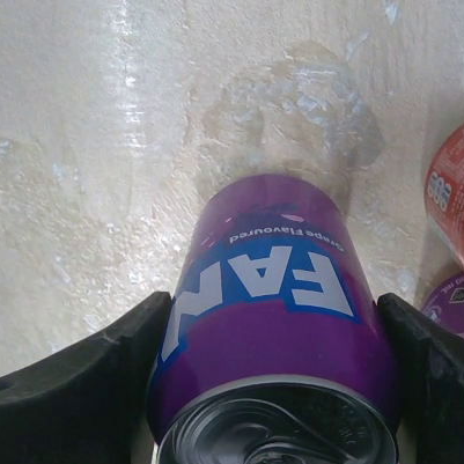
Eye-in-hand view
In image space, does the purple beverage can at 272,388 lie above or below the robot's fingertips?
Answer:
below
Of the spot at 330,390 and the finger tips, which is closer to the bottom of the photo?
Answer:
the spot at 330,390
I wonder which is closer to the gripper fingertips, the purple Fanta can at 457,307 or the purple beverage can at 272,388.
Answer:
purple beverage can
